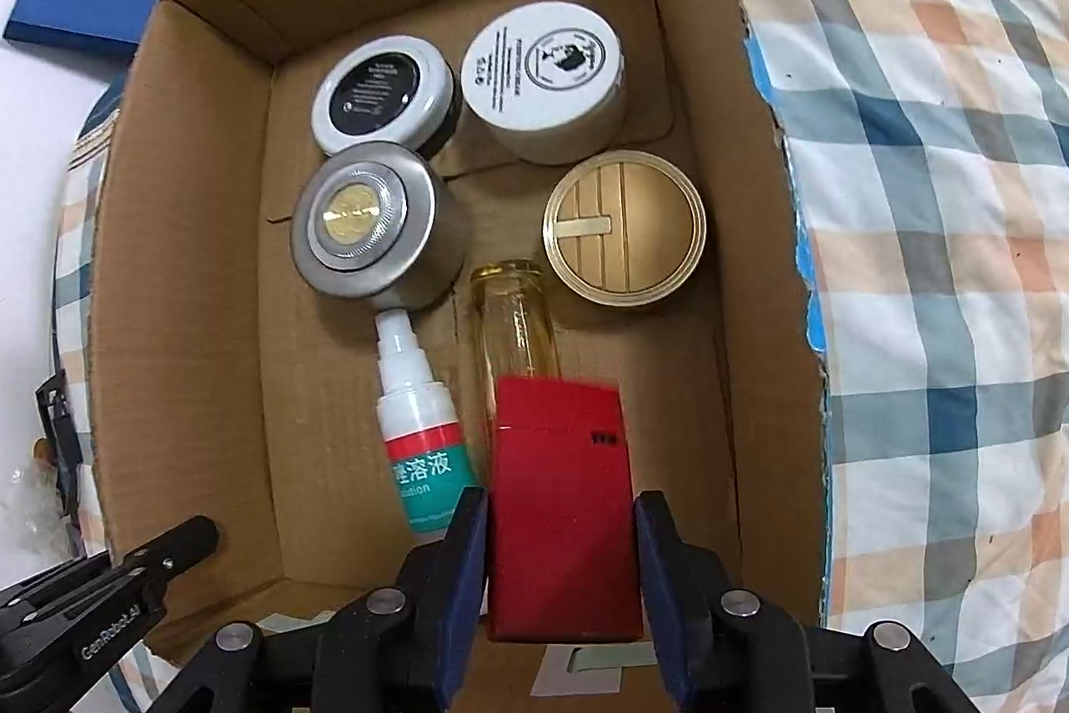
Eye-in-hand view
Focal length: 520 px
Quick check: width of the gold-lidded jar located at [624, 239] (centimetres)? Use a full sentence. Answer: Measured across, the gold-lidded jar located at [624, 239] comes to 6.4 cm.
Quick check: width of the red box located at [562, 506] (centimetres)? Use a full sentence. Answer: Measured across, the red box located at [562, 506] comes to 3.2 cm.
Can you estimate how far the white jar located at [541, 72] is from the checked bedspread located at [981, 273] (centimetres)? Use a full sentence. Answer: The Euclidean distance from the checked bedspread located at [981, 273] to the white jar located at [541, 72] measures 22.5 cm.
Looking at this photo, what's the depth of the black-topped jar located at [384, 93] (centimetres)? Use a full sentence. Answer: The depth of the black-topped jar located at [384, 93] is 21.2 cm.
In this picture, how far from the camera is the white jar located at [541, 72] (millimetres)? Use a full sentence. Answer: The distance from the camera to the white jar located at [541, 72] is 184 mm.
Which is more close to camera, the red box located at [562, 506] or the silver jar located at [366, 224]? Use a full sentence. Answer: Comparing how far the red box located at [562, 506] and the silver jar located at [366, 224] are from the camera, the nearer is the red box.
